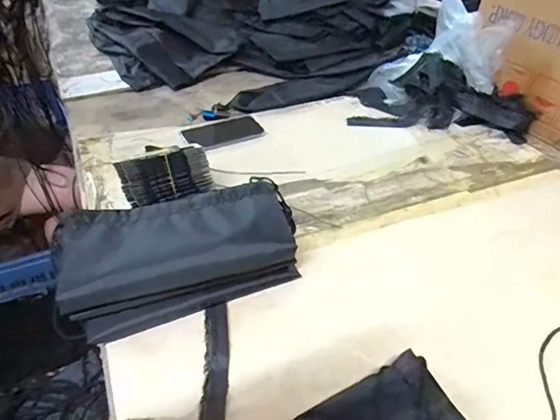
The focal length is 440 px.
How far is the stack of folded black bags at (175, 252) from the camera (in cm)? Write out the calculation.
Edge pixels: (54, 291), (297, 245)
True size ≈ 31.6 cm
Size in pixels = √((297 − 54)² + (291 − 245)²) = 247 px
Depth = focal length × true size / size in pixels = 440 × 31.6 / 247 = 56.3 cm
